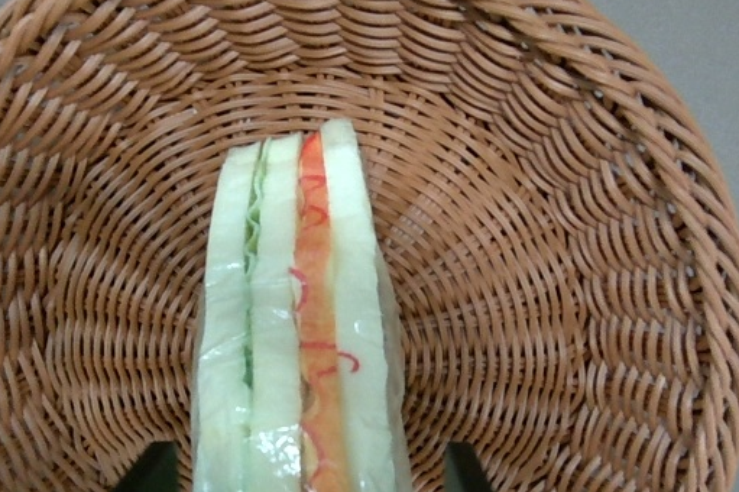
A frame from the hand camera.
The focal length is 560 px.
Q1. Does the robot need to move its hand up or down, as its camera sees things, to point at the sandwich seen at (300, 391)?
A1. up

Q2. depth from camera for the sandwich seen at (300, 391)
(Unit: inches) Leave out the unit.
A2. 5.4

